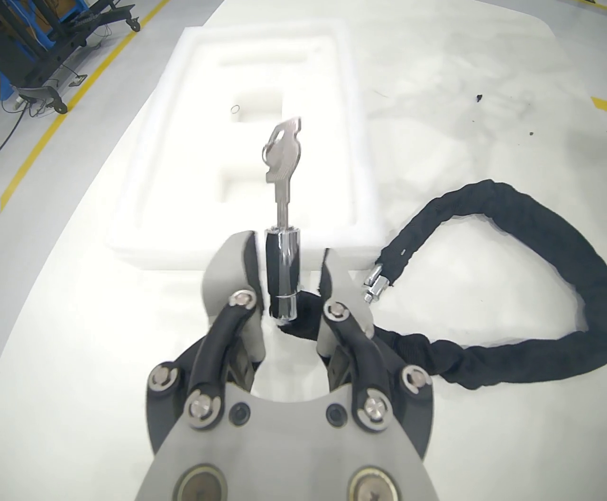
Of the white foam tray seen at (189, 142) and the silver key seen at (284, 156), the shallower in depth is the silver key.
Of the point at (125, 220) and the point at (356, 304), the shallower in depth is the point at (356, 304).
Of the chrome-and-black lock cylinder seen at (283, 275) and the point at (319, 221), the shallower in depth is the chrome-and-black lock cylinder seen at (283, 275).
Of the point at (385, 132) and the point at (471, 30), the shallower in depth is the point at (385, 132).
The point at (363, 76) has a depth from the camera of 280 millimeters.
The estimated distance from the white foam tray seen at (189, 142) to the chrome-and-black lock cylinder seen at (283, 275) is 181 millimeters.
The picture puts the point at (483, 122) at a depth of 245 millimeters.
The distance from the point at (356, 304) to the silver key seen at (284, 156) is 74 millimeters.
